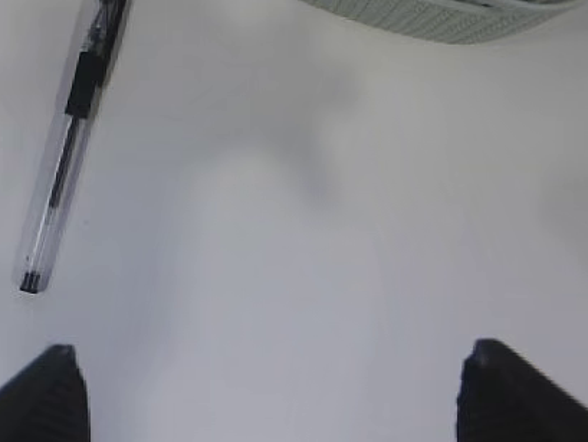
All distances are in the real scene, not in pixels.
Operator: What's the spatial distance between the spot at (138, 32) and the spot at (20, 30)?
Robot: They're about 54 mm apart.
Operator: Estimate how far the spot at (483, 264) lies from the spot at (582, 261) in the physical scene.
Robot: approx 50 mm
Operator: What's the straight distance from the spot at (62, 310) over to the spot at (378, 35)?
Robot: ~200 mm
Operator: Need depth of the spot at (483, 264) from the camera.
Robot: It's about 347 mm away.
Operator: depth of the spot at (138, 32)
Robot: That's 334 mm.
